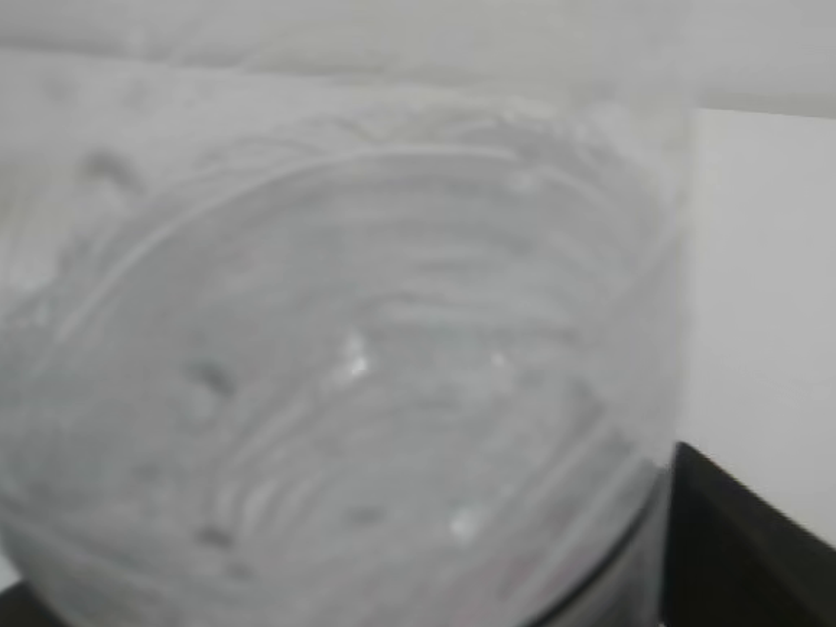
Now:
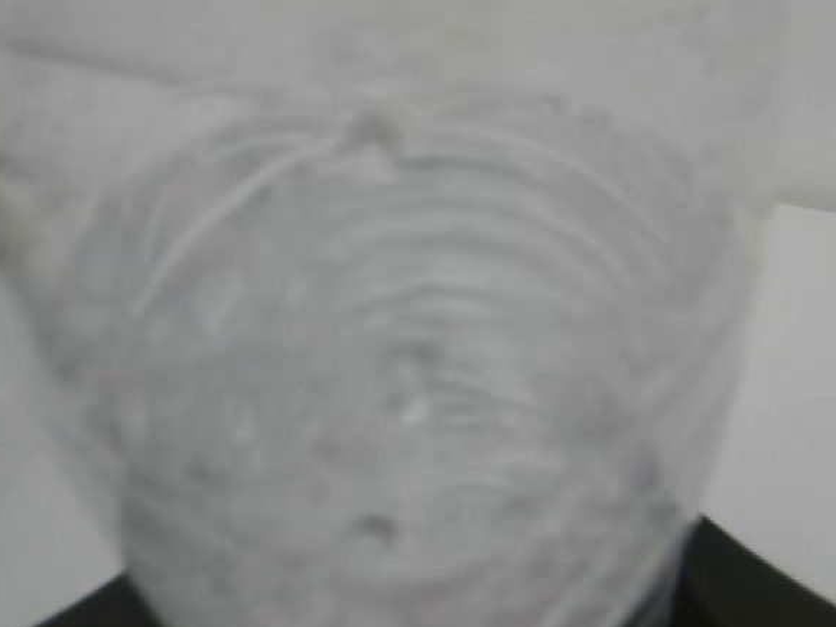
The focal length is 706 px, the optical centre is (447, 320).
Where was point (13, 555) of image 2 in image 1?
out of view
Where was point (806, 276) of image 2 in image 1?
out of view
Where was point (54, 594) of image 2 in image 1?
out of view
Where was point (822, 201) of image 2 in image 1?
out of view
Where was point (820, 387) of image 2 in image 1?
out of view
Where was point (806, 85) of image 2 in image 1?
out of view
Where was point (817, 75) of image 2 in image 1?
out of view
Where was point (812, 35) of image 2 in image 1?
out of view
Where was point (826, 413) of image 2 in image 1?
out of view
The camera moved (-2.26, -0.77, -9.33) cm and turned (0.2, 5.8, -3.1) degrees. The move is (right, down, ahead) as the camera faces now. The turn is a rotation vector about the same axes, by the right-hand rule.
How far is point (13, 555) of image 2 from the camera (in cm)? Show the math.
In image 1: out of view, so can't triangulate
Depth ≈ 27.8 cm
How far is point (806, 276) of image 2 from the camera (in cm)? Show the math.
In image 1: out of view, so can't triangulate
Depth ≈ 38.2 cm
